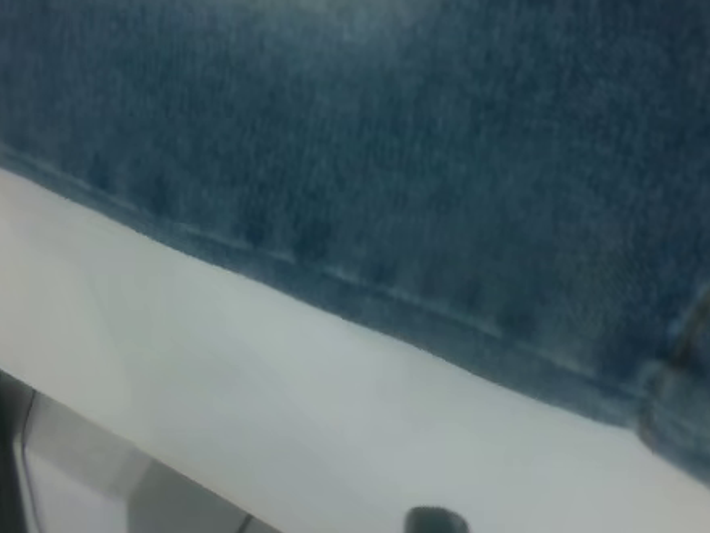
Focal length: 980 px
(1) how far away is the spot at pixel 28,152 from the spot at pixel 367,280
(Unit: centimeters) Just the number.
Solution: 11.0
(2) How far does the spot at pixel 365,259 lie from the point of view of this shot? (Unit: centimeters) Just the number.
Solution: 20.9
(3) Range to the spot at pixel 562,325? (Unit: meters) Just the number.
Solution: 0.188
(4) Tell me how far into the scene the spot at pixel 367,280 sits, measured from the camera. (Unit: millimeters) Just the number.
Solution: 210
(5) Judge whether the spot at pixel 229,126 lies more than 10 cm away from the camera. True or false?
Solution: True.
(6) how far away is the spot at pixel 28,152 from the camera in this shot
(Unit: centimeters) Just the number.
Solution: 26.4
